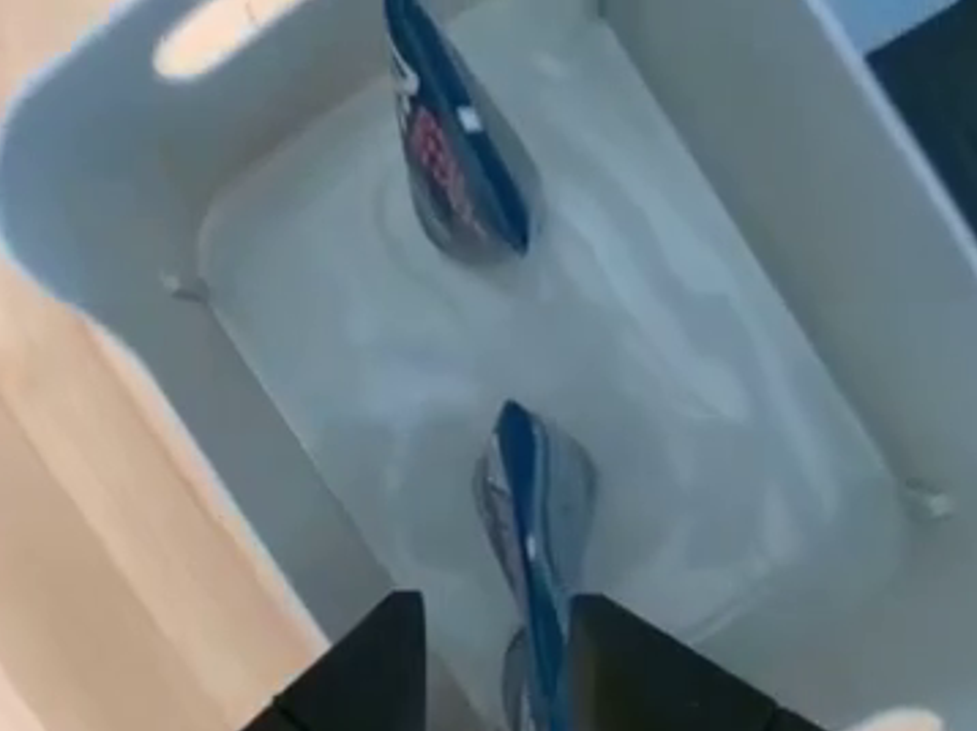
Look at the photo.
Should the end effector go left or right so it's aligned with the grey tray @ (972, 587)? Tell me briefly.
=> Looks like right.
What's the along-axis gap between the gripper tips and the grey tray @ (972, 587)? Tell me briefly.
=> 74 mm from the fingertips.
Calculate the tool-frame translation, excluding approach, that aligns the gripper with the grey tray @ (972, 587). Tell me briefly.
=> Shift 108 mm to the right and 32 mm down.
